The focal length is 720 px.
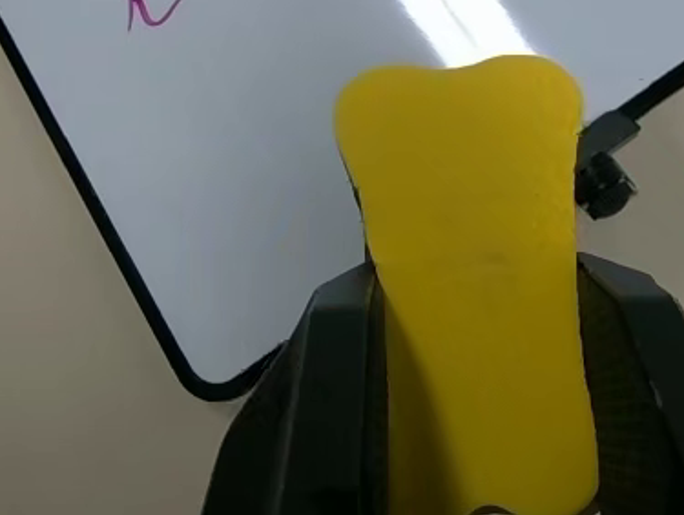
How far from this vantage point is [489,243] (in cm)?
9.2

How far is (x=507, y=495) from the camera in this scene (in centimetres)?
8.4

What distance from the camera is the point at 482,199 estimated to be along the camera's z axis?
0.09 metres

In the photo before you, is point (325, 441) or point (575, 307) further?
point (575, 307)

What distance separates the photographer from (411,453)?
9.0cm

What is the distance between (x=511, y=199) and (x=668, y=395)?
35 mm

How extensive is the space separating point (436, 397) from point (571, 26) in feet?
0.44

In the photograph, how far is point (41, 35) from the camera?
0.763 feet

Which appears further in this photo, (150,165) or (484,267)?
(150,165)

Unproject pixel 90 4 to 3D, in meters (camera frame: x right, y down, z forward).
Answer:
(-0.078, -0.079, 0.228)

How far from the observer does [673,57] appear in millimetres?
177

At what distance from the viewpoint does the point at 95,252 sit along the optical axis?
0.22 metres

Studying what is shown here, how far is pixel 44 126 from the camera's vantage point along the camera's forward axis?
9.08 inches

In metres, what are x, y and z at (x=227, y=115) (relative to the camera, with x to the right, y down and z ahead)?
(-0.033, -0.042, 0.213)

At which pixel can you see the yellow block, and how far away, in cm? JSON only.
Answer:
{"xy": [473, 296], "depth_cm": 9.1}

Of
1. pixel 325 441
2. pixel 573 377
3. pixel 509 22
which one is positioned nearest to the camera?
pixel 325 441

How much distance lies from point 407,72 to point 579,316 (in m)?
0.04
